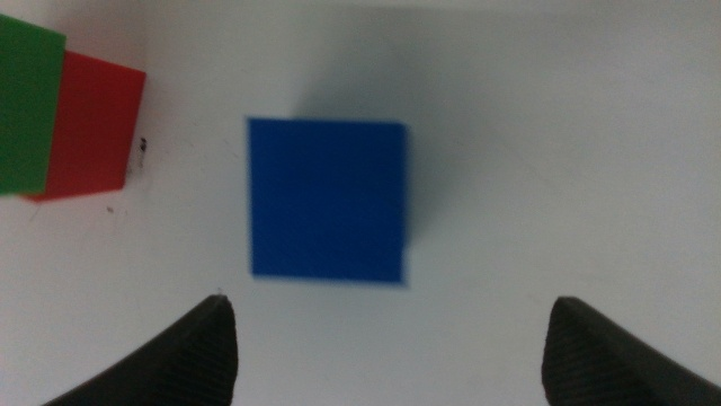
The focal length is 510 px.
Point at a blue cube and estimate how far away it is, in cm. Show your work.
Pixel: (327, 164)
Endpoints: (324, 278), (328, 120)
Apparent size = √((328 − 324)² + (278 − 120)²) = 158 px
True size ≈ 5.0 cm
Depth = focal length × true size / apparent size = 510 × 5.0 / 158 = 16.1 cm
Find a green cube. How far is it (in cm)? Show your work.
Pixel: (30, 44)
Endpoints: (32, 25), (32, 192)
Apparent size = 192 − 25 = 167 px
True size ≈ 5.0 cm
Depth = focal length × true size / apparent size = 510 × 5.0 / 167 = 15.3 cm
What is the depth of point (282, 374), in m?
0.218
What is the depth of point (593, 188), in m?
0.204
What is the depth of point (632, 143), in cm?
20.2
